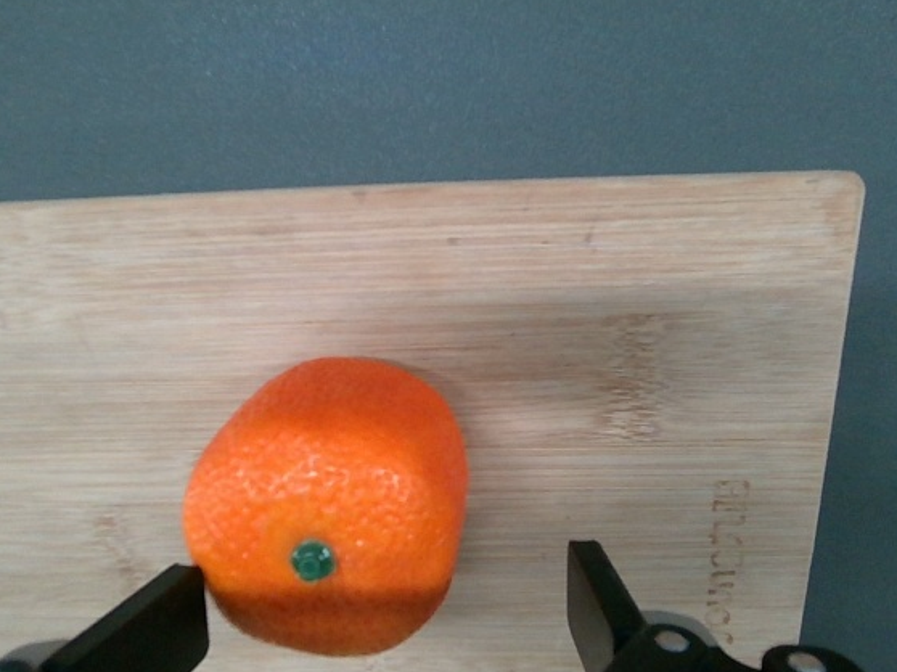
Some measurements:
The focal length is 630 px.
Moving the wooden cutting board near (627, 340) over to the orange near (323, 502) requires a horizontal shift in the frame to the left.
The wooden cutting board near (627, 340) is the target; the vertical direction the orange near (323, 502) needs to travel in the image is up.
